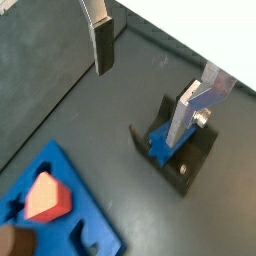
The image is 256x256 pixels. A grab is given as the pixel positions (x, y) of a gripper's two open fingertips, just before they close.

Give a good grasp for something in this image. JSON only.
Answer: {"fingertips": [[40, 233], [62, 173]]}

